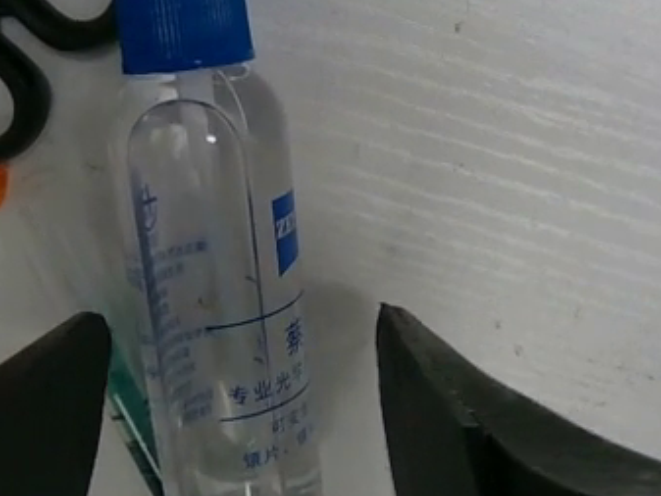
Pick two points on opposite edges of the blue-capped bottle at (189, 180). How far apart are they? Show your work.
Actual size: about 3.0 cm
Edges: (117, 189), (289, 168)
Size in the image = sqrt((289 - 117)^2 + (189 - 168)^2) = 173 px
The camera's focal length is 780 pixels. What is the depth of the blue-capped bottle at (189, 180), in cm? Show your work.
Distance = focal length * actual size / size in the image = 780 * 3.0 / 173 = 13.5 cm
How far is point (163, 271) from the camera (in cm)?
13.2
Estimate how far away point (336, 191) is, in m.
0.156
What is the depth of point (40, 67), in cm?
15.2
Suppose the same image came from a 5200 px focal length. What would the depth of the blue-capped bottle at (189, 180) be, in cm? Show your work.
Distance = focal length * actual size / size in the image = 5200 * 3.0 / 173 = 90.2 cm
